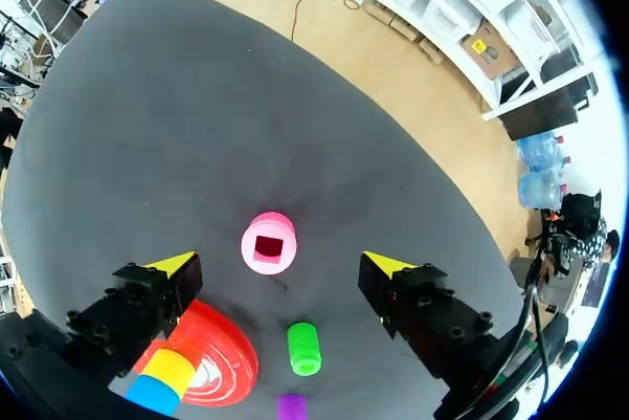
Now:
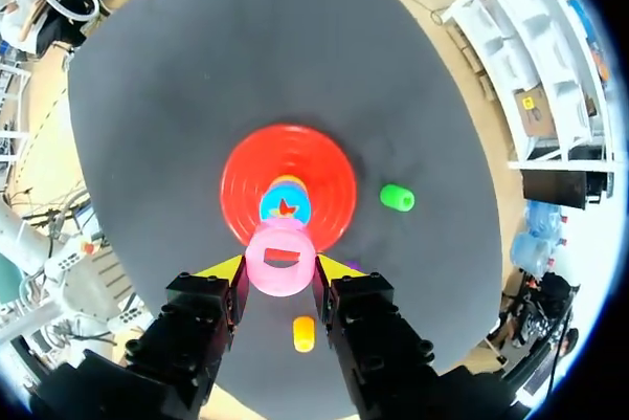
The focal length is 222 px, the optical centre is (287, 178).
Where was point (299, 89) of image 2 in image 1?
[132, 243]
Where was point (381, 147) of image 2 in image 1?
[259, 286]
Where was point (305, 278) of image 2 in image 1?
moved
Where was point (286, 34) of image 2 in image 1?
[100, 166]
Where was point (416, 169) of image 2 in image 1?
[331, 290]
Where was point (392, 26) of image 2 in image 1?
[226, 65]
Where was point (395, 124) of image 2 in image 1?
hidden
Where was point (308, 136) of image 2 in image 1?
hidden
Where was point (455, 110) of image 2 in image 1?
[383, 153]
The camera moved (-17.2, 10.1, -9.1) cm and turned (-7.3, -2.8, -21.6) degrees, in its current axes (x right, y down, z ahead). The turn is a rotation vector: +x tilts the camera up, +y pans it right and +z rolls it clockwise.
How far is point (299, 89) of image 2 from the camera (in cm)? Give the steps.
Same point in image 1: (132, 243)
Lens distortion: too large to triangulate
Depth by eye ≈ 27.9 cm
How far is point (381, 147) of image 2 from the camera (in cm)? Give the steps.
Same point in image 1: (259, 286)
Lens distortion: too large to triangulate
Depth by eye ≈ 28.1 cm
